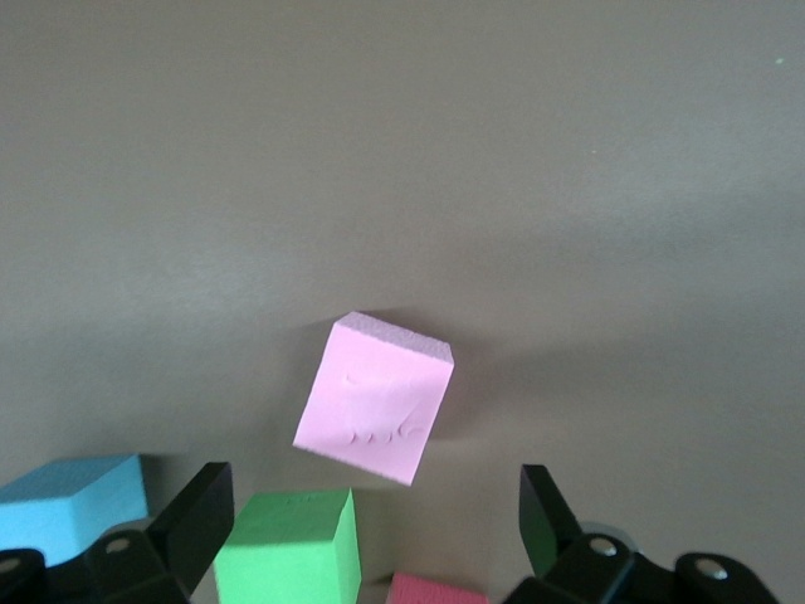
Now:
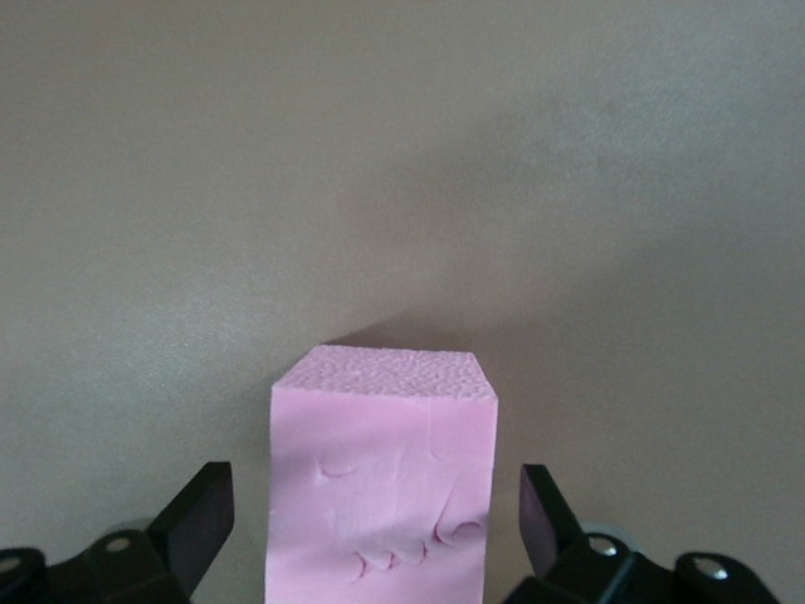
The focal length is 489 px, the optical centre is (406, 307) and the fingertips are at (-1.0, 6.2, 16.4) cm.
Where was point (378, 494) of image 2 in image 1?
[374, 399]
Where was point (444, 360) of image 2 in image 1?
[430, 341]
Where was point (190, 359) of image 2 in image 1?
[268, 298]
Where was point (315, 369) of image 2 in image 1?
[355, 322]
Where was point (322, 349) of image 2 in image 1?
[356, 314]
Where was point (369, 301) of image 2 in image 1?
[394, 293]
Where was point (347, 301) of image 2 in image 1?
[380, 289]
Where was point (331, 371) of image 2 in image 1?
[364, 326]
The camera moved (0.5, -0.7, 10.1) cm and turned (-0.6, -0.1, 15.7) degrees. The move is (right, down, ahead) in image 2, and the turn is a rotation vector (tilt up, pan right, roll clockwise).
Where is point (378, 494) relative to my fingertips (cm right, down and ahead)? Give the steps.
In image 1: (374, 399)
Lens distortion: small
With the camera's turn undone = (374, 399) rotated by (0.6, 0.1, -15.7) degrees = (400, 399)
Disparity in y = 399 − 494 = -95 px
Pixels from centre = 399 − 307 = 92 px
Depth = (focal length × move down − pixels from centre × move ahead) ÷ disparity = (489 × (-0.7) − 92 × 10.1) ÷ (-95) = (-342.3 − 929.2) ÷ (-95) = -1271.5 ÷ (-95) = 13.4 cm
Right of the camera = (x − centre x) × depth ÷ focal length = (378 − 406) × 13.4 ÷ 489 = -0.8 cm
Down from the camera = (y − centre y) × depth ÷ focal length = (494 − 307) × 13.4 ÷ 489 = 5.1 cm
From the fingertips = (right, down, depth) − fingertips = (-0.8, 5.1, 13.4) − (-1.0, 6.2, 16.4) = (0.2, -1.1, -3.0) cm
Between the fingers? maybe
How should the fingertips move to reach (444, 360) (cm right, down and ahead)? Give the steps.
In image 1: (430, 341)
Lens distortion: small
With the camera's turn undone = (430, 341) rotated by (0.6, 0.1, -15.7) degrees = (438, 328)
Disparity in y = 328 − 360 = -32 px
Pixels from centre = 328 − 307 = 21 px
Depth = (focal length × move down − pixels from centre × move ahead) ÷ disparity = (489 × (-0.7) − 21 × 10.1) ÷ (-32) = (-342.3 − 212.1) ÷ (-32) = -554.4 ÷ (-32) = 17.3 cm
Right of the camera = (x − centre x) × depth ÷ focal length = (444 − 406) × 17.3 ÷ 489 = 1.3 cm
Down from the camera = (y − centre y) × depth ÷ focal length = (360 − 307) × 17.3 ÷ 489 = 1.9 cm
From the fingertips = (right, down, depth) − fingertips = (1.3, 1.9, 17.3) − (-1.0, 6.2, 16.4) = (2.3, -4.3, 0.9) cm
Between the fingers? no
